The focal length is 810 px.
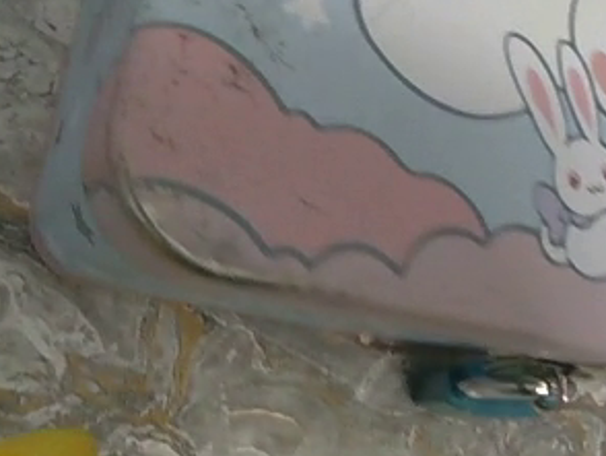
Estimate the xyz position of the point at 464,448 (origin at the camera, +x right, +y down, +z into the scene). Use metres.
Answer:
(0.037, 0.050, 0.185)

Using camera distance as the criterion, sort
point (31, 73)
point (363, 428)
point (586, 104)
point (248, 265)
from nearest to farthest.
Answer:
1. point (248, 265)
2. point (586, 104)
3. point (31, 73)
4. point (363, 428)

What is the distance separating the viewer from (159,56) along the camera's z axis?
8.4cm

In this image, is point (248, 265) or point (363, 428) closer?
point (248, 265)

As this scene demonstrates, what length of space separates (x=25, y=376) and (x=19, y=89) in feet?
0.167

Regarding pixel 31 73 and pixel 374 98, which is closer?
pixel 374 98

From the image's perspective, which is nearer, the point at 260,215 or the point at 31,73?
the point at 260,215

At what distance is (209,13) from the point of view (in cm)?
8.7

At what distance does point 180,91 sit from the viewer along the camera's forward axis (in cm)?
8.5

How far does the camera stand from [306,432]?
16.8cm

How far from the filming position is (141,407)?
155 mm

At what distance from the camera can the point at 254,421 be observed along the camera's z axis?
6.45 inches

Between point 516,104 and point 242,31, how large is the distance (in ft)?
0.124

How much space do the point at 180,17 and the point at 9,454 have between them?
1.89 inches

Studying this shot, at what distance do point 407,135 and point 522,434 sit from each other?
12.1 centimetres

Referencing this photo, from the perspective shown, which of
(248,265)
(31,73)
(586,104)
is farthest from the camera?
(31,73)

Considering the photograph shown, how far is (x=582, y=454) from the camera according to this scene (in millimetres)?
199

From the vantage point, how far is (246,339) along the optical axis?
0.541ft

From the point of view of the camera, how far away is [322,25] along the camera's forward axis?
0.092m

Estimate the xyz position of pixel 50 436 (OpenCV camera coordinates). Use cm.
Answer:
(-2.7, 2.2, 9.0)

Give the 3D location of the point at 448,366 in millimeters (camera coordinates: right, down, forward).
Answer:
(29, 28, 163)

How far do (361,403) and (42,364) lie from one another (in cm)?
6.5

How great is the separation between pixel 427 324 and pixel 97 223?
4.0 centimetres
